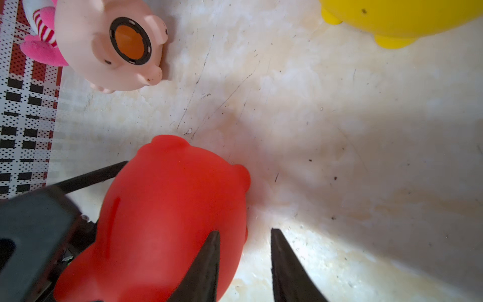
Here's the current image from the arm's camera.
[INFO] the pale pink piggy bank at 111,36 depth: 17.7 centimeters
[INFO] horizontal and vertical end effector correction for the pale pink piggy bank at 111,36: left: 14.0 centimeters, up: 10.7 centimeters
